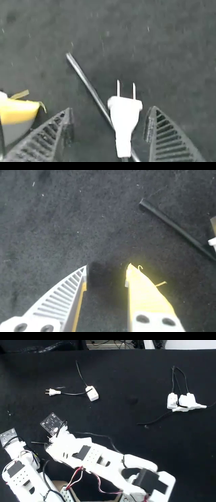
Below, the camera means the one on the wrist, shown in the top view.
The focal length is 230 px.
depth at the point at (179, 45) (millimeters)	192
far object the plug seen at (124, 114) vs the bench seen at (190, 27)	bench
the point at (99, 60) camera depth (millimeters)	196
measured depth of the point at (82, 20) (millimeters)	213
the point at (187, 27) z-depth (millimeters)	197
